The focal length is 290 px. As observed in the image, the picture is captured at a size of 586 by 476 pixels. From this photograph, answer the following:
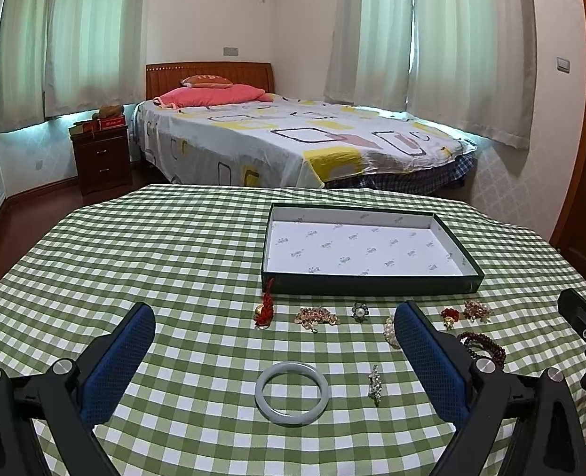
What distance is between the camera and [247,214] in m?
0.561

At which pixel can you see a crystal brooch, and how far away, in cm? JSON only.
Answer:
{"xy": [375, 385], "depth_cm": 25.4}

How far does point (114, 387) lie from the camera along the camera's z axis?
7.0cm

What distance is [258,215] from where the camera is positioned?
560mm

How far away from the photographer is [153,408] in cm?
21.2

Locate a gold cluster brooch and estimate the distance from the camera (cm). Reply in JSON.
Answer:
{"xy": [316, 318], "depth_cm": 33.4}

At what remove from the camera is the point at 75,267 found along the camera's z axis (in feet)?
1.204

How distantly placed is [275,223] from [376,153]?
538 millimetres

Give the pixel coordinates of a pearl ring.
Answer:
(359,311)

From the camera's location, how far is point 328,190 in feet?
2.379

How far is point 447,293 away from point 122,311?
444 millimetres

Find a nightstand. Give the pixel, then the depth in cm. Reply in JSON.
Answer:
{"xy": [99, 156], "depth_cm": 173.7}

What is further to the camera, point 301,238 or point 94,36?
point 94,36

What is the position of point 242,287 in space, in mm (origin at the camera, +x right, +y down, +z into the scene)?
(-67, 66, 378)

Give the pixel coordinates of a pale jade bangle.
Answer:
(293, 393)

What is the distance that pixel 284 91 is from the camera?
9.004ft

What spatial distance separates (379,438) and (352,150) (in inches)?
30.20

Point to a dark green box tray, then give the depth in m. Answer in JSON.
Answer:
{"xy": [369, 286], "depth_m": 0.365}

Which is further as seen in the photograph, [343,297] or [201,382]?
[343,297]

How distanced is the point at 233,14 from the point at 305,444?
10.494 ft

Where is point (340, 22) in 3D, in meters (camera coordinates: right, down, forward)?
(0.415, -1.722, 1.838)

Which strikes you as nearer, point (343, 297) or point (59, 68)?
point (343, 297)

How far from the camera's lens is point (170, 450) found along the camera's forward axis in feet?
0.589
